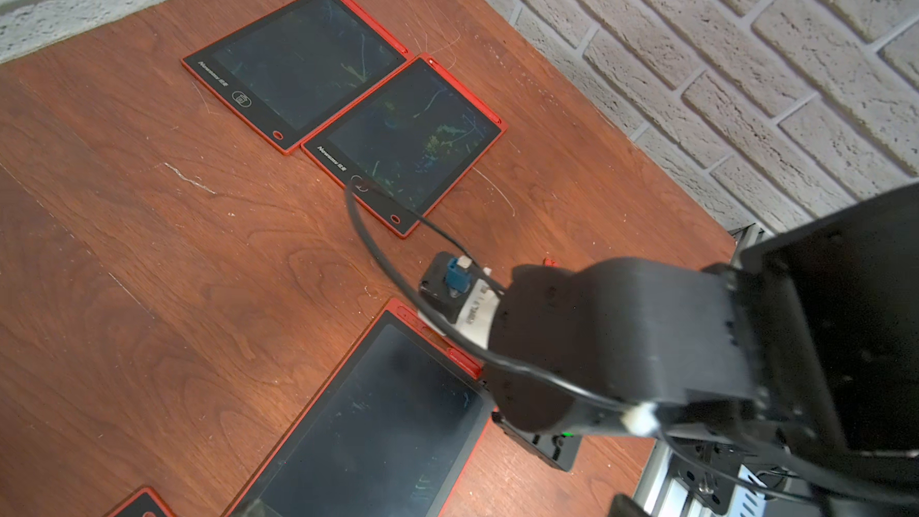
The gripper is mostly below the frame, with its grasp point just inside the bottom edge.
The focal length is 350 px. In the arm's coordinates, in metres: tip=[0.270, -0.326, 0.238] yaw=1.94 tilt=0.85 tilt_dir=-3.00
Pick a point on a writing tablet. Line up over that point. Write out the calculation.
Writing tablet: at (286, 71)
Spot straight below the gripper: (375, 466)
Offset right in the image: about -0.121 m
Offset up in the image: about 0.381 m
Image right, in the arm's axes = (cos(yaw), sin(yaw)) = (cos(1.94), sin(1.94)) = (-0.361, 0.933)
Image up, in the arm's axes = (-sin(yaw), cos(yaw)) = (-0.933, -0.361)
Move = offset right * image right + offset up * image up = -0.121 * (-0.361, 0.933) + 0.381 * (-0.933, -0.361) = (-0.312, -0.250) m
Goal = tip + move = (0.270, -0.326) + (-0.312, -0.250) = (-0.042, -0.576) m
Distance to move = sqrt((-0.312)^2 + (-0.250)^2) = 0.400 m
Lined up before the move (within 0.02 m)? 0.400 >= 0.02, so no
